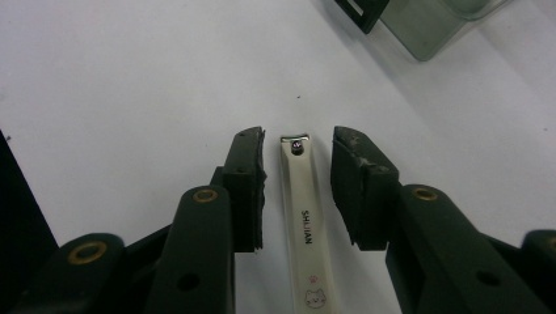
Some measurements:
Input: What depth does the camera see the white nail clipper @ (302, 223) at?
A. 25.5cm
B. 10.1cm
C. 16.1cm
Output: B.
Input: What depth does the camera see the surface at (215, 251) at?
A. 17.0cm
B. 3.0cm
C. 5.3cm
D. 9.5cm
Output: C.
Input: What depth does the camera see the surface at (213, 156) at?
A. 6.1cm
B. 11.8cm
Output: B.
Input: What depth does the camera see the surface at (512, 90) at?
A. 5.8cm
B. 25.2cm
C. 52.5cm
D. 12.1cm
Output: D.
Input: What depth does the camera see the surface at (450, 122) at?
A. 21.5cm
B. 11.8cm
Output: B.
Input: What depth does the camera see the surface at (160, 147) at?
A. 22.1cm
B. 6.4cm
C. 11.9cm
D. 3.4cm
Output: C.
